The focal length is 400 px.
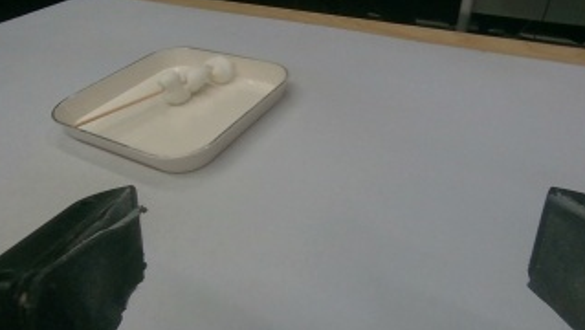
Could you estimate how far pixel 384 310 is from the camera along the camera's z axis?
0.586 feet

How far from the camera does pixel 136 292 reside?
195 mm

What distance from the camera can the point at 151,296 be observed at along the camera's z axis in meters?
0.192

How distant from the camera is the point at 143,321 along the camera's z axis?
0.182 metres

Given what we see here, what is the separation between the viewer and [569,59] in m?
0.394

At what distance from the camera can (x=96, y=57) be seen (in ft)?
1.436

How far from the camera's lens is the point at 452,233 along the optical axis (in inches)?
8.32

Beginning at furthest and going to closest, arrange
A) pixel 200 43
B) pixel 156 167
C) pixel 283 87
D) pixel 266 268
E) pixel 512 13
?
1. pixel 512 13
2. pixel 200 43
3. pixel 283 87
4. pixel 156 167
5. pixel 266 268

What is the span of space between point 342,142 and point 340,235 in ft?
0.290

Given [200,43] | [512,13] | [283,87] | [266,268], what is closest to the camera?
[266,268]

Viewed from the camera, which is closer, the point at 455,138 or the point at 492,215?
the point at 492,215

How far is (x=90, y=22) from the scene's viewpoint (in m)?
0.534

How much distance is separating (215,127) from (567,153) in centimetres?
24.5

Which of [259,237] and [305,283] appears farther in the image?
[259,237]

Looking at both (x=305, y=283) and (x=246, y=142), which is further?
(x=246, y=142)

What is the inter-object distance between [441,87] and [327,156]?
5.39 inches

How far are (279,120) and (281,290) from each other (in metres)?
0.156

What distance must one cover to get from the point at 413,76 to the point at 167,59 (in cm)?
23.5

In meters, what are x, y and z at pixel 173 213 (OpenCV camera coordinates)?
(-0.071, 0.029, 0.238)

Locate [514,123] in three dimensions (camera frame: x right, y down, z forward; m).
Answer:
(0.161, -0.030, 0.289)

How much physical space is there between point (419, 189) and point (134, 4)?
0.527 meters

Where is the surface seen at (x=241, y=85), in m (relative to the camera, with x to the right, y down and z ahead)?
(-0.046, -0.071, 0.362)

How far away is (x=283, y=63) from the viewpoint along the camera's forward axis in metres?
0.398
